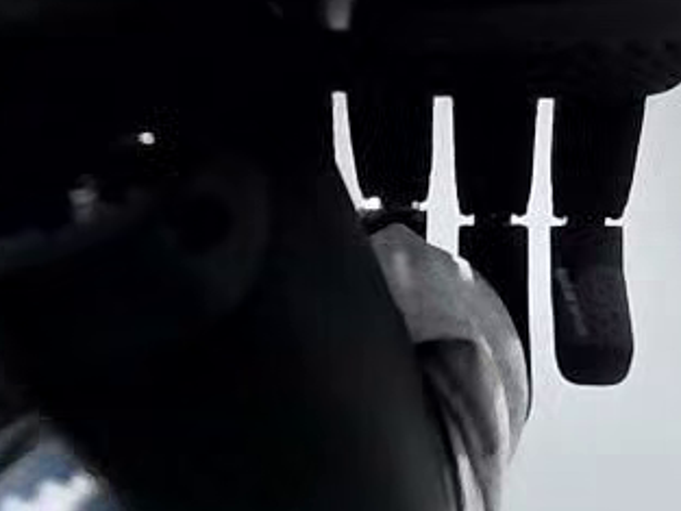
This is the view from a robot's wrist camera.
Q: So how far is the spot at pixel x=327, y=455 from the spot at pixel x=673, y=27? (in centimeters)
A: 5
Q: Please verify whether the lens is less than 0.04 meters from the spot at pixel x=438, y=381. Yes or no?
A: No.
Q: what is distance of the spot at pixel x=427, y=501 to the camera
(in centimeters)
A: 8
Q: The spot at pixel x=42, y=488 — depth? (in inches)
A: 3
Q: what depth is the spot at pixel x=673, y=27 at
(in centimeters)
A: 5
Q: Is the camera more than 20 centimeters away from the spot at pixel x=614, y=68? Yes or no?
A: No.
